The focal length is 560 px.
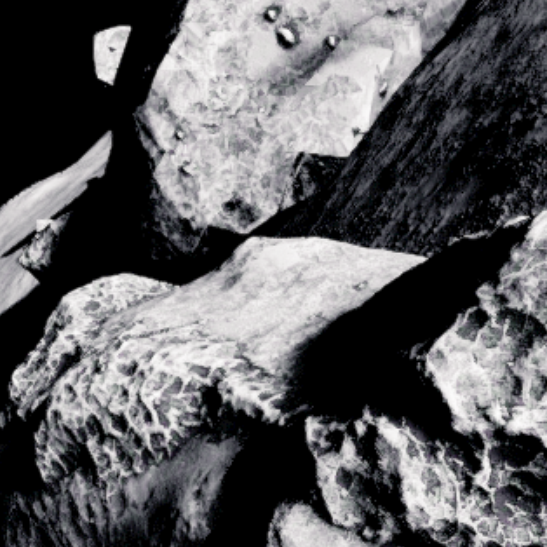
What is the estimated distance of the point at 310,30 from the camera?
1422cm

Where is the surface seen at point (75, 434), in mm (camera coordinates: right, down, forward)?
(-1414, 1167, 3938)

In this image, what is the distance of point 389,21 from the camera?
14.0 m

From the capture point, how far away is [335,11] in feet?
46.1

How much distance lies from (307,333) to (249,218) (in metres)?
10.9

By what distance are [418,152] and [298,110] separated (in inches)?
146

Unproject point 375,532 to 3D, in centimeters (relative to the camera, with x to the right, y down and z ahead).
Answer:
(43, 109, 218)

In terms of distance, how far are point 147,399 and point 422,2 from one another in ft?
42.7

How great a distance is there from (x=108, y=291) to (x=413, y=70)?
11537 millimetres

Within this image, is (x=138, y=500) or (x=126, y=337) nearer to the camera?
(x=138, y=500)

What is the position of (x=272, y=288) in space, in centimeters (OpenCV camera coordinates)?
(0, 15, 481)

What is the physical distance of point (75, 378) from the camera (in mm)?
4018

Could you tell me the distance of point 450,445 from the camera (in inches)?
80.1

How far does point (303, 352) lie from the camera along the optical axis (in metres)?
3.48

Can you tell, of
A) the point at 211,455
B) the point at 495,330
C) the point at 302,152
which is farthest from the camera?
the point at 302,152

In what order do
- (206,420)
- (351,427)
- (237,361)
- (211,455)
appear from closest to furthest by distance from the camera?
(351,427) < (211,455) < (206,420) < (237,361)

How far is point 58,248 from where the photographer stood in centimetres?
2008

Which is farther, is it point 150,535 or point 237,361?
point 237,361

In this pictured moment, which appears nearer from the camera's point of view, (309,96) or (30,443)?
(30,443)

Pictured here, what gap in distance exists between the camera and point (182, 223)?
15.2 metres

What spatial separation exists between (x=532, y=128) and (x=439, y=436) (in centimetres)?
749

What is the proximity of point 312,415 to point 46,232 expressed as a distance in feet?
64.3

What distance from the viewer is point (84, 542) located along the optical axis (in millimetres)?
3861
